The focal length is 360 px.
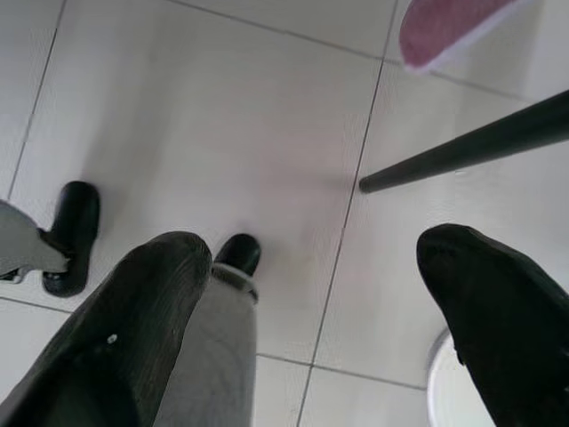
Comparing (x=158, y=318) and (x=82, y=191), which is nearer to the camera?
(x=158, y=318)

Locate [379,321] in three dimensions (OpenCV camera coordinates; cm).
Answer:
(17.0, 20.7, 64.1)

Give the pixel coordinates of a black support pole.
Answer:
[471, 148]

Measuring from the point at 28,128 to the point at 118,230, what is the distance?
23.1cm

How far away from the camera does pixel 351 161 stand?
652 mm

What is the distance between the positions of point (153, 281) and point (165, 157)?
0.59 meters

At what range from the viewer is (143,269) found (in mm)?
74

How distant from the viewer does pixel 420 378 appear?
25.33 inches

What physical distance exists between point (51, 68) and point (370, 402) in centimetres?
80.5

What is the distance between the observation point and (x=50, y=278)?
0.57m

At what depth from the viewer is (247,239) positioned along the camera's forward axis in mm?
603

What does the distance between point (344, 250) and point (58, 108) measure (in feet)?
1.81

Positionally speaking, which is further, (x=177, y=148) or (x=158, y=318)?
(x=177, y=148)

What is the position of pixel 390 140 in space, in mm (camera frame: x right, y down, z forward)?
(194, -120, 655)

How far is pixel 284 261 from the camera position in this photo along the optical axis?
0.62 metres

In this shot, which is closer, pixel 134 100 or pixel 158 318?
pixel 158 318

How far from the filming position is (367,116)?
2.190 ft

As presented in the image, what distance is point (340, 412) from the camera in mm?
625
